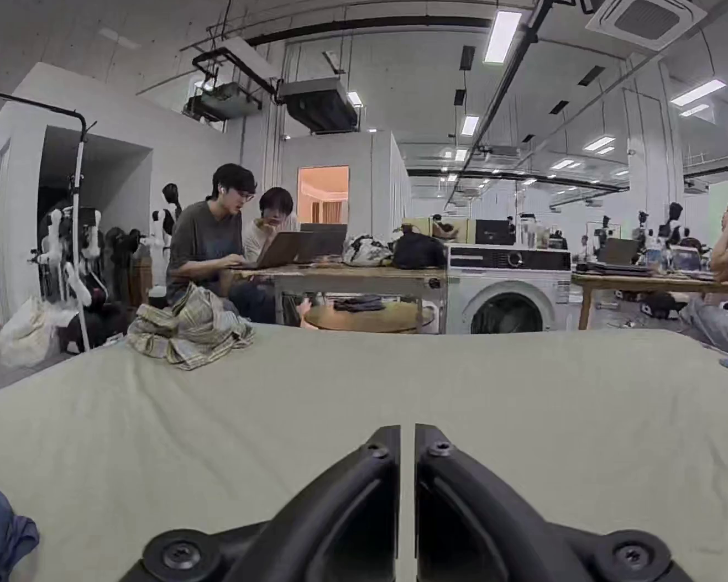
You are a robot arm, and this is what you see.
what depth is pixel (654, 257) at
Somewhere near 50.6 inches.
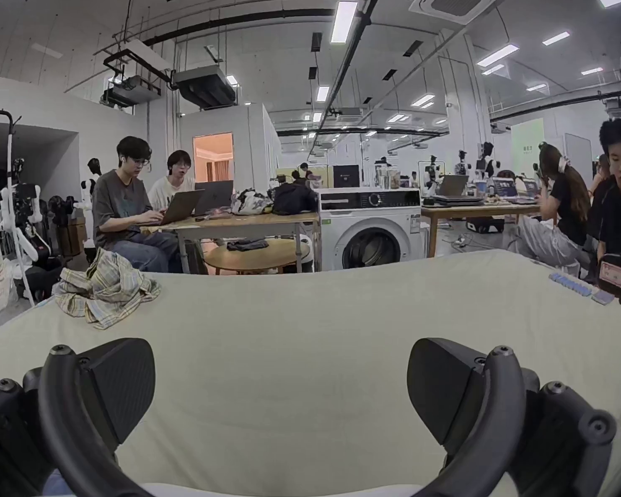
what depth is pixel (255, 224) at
Somewhere near 45.1 inches.
